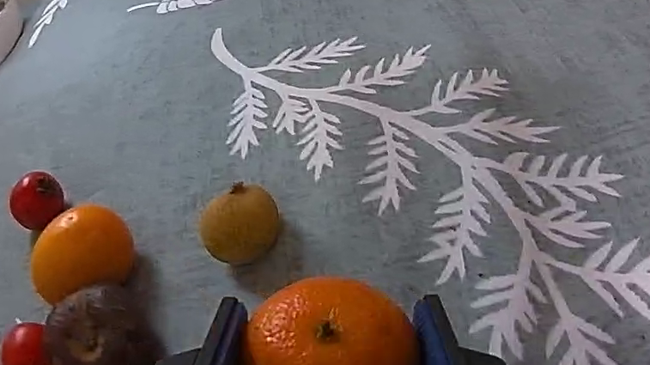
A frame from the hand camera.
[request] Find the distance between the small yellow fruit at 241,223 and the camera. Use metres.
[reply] 0.177 metres
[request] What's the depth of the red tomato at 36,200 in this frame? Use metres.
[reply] 0.230 metres
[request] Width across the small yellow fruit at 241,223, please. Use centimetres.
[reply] 2.9 centimetres
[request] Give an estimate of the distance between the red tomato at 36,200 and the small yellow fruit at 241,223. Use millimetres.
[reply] 125 millimetres
